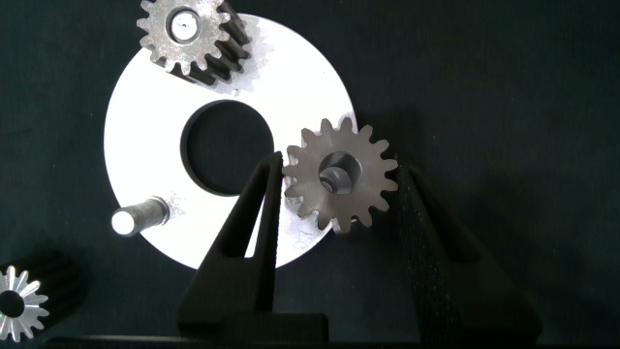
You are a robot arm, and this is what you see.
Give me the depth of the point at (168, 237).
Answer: roughly 170 millimeters
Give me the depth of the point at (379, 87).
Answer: roughly 163 millimeters
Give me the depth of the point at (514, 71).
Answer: roughly 159 millimeters
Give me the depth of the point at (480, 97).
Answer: roughly 161 millimeters
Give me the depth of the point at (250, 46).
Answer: roughly 156 millimeters
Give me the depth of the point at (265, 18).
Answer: roughly 163 millimeters
